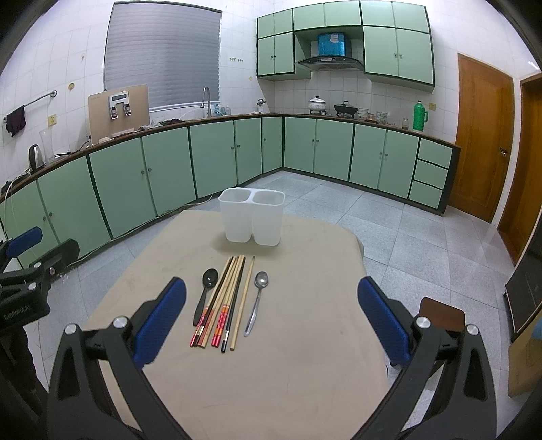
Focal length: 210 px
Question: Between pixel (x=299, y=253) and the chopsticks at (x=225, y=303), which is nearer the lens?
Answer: The chopsticks at (x=225, y=303) is closer.

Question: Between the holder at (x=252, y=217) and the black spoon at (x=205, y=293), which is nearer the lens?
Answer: The black spoon is closer.

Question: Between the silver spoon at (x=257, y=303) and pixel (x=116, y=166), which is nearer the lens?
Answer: The silver spoon at (x=257, y=303) is closer.

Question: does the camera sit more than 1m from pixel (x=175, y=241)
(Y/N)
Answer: N.

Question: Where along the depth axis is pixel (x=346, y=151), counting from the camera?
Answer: Looks like 214.4cm.

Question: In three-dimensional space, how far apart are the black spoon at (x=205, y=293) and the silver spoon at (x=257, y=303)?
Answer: Looks like 10.6cm.

